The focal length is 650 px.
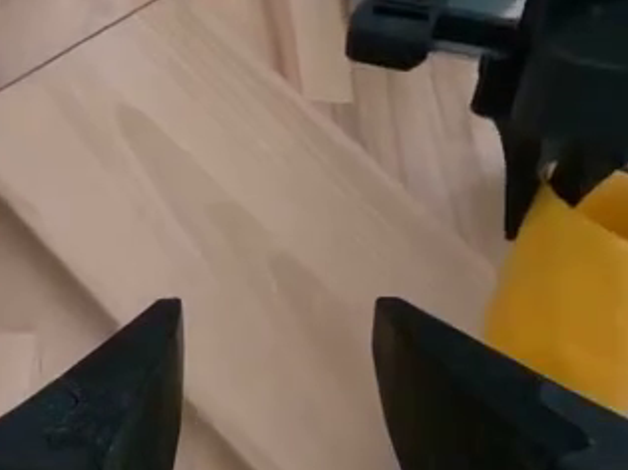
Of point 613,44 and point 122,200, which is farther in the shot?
point 122,200

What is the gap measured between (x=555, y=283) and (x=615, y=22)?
117 mm

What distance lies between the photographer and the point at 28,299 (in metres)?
0.370

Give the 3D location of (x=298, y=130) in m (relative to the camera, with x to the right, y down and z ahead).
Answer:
(-0.012, -0.069, 0.427)

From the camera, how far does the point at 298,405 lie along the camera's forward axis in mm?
350

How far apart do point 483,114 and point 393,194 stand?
0.153 metres

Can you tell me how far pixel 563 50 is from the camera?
204mm

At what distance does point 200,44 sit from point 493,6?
0.887ft

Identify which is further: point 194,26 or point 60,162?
point 194,26

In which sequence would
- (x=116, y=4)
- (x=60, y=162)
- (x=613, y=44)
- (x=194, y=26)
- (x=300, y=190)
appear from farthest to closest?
(x=116, y=4)
(x=194, y=26)
(x=300, y=190)
(x=60, y=162)
(x=613, y=44)

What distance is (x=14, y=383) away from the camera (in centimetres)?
34.7

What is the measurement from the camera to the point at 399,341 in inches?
3.75

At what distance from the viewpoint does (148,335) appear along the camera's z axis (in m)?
0.086

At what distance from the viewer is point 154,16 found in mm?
433

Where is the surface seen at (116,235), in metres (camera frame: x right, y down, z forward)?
(-0.114, 0.001, 0.359)

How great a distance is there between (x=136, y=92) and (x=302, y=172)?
0.389 feet

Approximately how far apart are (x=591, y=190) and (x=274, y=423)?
188 mm

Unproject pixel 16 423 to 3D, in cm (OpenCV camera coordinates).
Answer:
(-3.0, 1.9, 6.1)

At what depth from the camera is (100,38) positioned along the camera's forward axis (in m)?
0.412

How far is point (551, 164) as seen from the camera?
294mm

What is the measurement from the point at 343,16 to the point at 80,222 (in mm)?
307

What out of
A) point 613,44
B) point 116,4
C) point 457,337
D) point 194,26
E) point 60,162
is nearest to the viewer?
point 457,337

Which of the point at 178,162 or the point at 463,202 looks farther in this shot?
the point at 463,202
